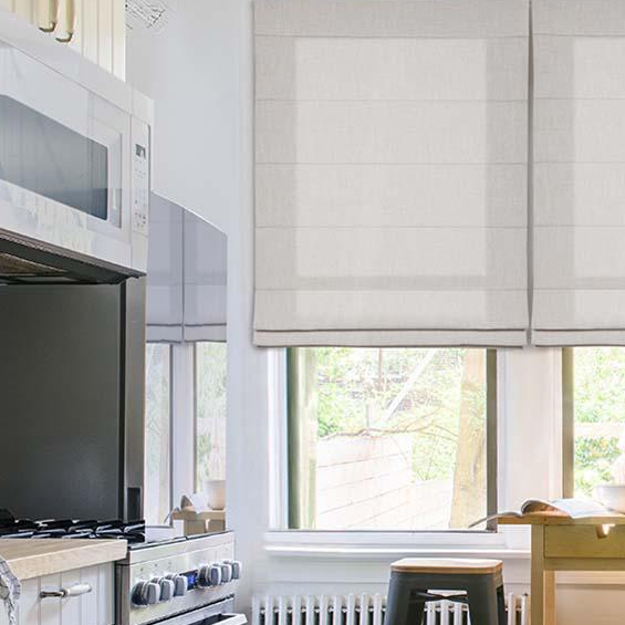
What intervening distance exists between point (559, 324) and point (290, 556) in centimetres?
109

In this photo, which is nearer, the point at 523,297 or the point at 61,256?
the point at 61,256

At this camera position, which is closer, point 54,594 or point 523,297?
point 54,594

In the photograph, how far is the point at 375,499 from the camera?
4.42m

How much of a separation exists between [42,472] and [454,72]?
1.97m

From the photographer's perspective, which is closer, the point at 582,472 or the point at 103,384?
the point at 103,384

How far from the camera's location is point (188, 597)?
2.83 m

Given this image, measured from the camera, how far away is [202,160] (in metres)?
4.37

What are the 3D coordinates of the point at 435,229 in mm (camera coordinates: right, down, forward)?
(374, -251, 4296)

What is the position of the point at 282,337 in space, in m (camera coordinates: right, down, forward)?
(-0.09, 0.08, 4.30)

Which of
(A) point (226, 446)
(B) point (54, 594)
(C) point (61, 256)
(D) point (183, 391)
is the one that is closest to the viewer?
(B) point (54, 594)

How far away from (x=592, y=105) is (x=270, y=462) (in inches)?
58.0

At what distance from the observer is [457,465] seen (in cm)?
441

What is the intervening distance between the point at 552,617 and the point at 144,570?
193cm

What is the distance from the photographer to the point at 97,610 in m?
2.45

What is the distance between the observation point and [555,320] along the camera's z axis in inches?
167

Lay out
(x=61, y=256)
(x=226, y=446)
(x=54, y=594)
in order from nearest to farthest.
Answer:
(x=54, y=594)
(x=61, y=256)
(x=226, y=446)

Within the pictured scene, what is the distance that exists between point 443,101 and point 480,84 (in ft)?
0.41

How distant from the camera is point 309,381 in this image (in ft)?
14.6

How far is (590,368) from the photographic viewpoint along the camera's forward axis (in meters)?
4.38

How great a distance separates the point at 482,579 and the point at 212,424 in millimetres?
825

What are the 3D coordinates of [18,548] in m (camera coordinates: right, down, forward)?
(-0.50, 0.40, 2.35)

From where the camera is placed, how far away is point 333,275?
4308 millimetres
